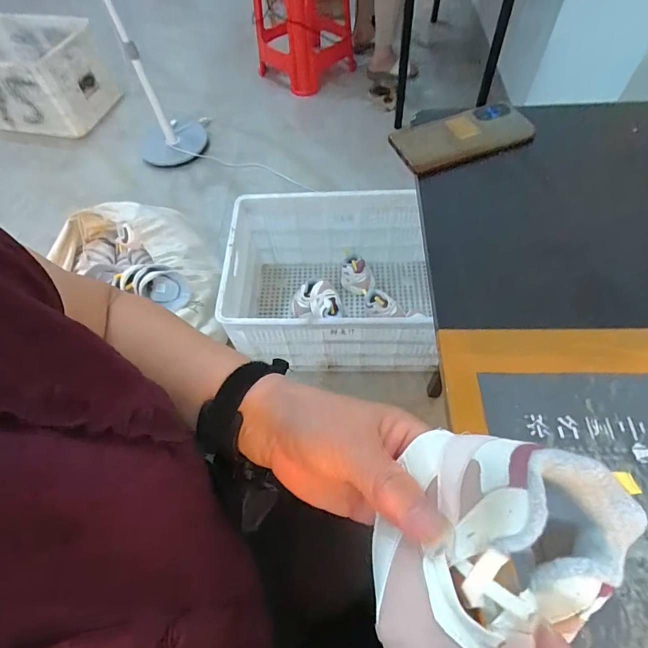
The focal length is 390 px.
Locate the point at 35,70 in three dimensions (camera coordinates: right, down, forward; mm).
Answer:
(-1177, -1033, 1598)

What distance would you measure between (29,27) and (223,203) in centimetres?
127.8

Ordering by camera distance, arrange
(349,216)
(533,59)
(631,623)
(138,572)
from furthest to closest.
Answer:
(533,59) → (349,216) → (631,623) → (138,572)

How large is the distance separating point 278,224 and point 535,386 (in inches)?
38.41

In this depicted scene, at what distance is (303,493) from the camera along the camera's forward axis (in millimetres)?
249

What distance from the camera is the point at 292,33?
180.5 cm

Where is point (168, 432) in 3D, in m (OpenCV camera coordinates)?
(-0.091, 0.063, 0.229)

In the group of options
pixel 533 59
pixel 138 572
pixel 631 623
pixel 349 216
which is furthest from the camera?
pixel 533 59

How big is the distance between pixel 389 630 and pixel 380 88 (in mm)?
1982

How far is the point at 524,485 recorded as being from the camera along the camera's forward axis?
0.547 ft

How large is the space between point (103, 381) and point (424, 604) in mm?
193

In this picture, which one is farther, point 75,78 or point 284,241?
point 75,78

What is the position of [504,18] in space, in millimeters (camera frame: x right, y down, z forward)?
(734, -1240, 1591)

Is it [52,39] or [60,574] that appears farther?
[52,39]

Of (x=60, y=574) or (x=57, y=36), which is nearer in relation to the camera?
(x=60, y=574)

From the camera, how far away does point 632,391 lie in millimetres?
311

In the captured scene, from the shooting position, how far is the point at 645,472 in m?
0.281

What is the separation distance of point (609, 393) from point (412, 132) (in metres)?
0.357

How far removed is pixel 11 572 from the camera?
0.452 ft

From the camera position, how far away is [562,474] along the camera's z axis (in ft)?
0.593

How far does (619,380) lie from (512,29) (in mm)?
1747

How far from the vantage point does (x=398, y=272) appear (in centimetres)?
128.6

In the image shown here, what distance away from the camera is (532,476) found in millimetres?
168
